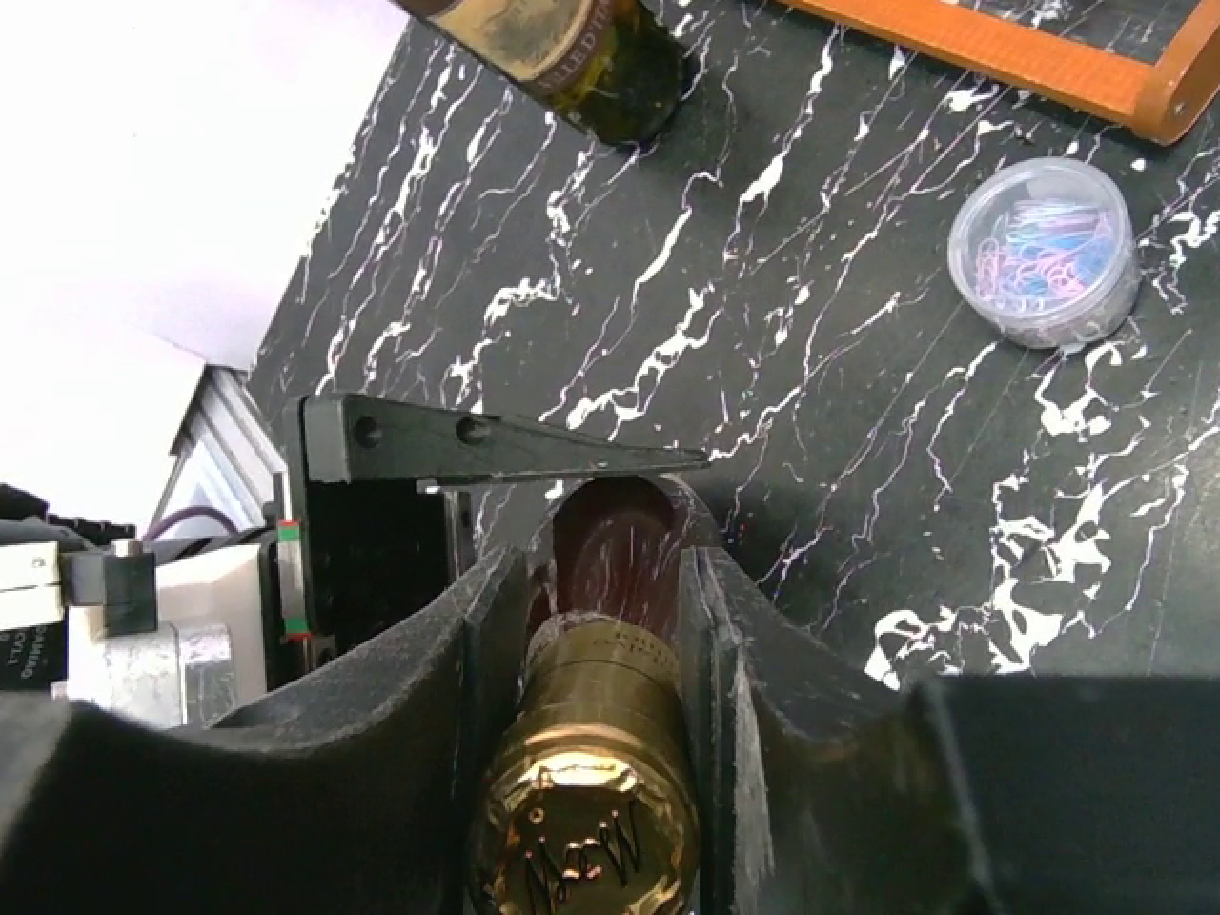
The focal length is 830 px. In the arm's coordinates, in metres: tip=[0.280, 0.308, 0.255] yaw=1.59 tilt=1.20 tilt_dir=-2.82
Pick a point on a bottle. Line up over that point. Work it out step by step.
Bottle: at (595, 58)
Spot straight below the gripper: (979, 608)
Offset right in the picture ≈ -0.134 m
Offset up in the picture ≈ 0.271 m
Picture right, in the arm's axes = (cos(yaw), sin(yaw)) = (cos(1.59), sin(1.59)) = (-0.019, 1.000)
Picture up, in the arm's axes = (-sin(yaw), cos(yaw)) = (-1.000, -0.019)
Move = offset right × picture right + offset up × picture up = -0.134 × (-0.019, 1.000) + 0.271 × (-1.000, -0.019) = (-0.268, -0.139) m
New position = tip + move = (0.280, 0.308) + (-0.268, -0.139) = (0.012, 0.169) m
Distance to move = √((-0.268)² + (-0.139)²) = 0.302 m
Lined up already (within 0.02 m)? 0.302 ≥ 0.02, so no
